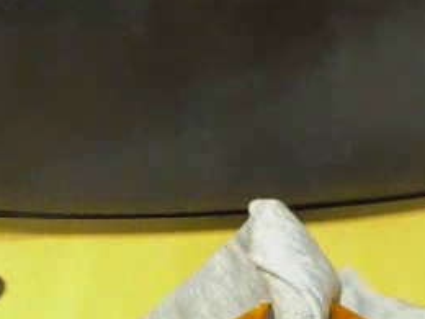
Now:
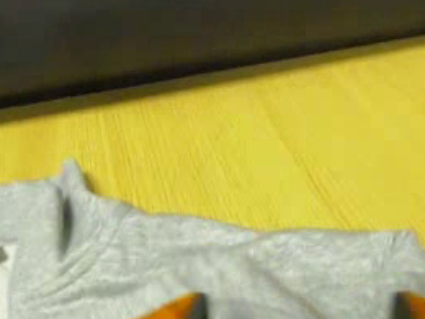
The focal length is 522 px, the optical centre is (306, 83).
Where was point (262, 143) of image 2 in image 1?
out of view
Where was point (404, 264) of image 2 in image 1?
out of view
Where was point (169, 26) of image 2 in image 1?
[415, 163]
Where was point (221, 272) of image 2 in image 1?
out of view
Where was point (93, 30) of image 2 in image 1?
[358, 162]
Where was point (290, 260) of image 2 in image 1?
out of view
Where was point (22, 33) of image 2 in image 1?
[301, 160]
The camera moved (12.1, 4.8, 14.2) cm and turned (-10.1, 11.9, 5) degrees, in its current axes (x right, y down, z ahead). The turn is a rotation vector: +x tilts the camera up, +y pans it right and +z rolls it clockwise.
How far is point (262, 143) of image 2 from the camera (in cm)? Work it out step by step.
Match in image 1: out of view, so can't triangulate
Depth by eye ≈ 41.6 cm
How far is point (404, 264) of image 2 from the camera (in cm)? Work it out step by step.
Match in image 1: out of view, so can't triangulate
Depth by eye ≈ 29.6 cm
